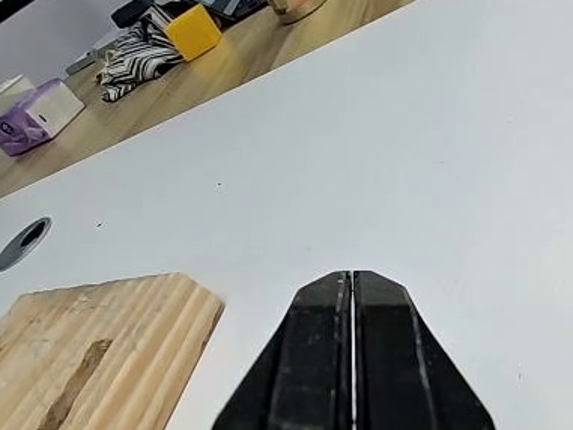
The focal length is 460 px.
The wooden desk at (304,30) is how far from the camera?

Approx. 53.0 cm

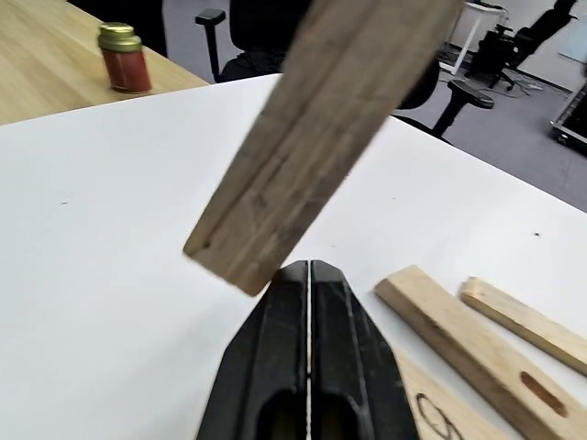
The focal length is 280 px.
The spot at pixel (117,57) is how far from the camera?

Approx. 38.5 cm

